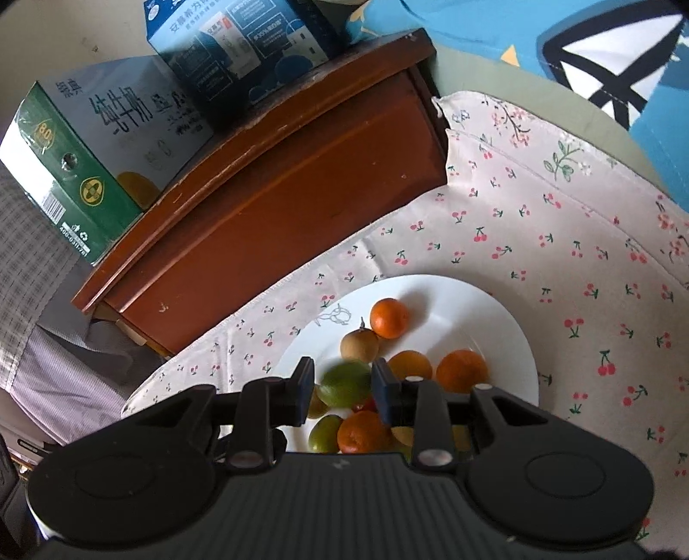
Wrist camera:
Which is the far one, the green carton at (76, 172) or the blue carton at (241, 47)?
That's the blue carton.
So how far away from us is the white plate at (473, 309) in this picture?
The white plate at (473, 309) sits about 0.207 m away.
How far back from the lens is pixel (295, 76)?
That's 0.392 m.
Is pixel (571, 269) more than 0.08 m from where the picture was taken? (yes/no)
Yes
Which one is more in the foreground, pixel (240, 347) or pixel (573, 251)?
The closer one is pixel (573, 251).
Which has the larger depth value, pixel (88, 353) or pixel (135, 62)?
Farther: pixel (88, 353)
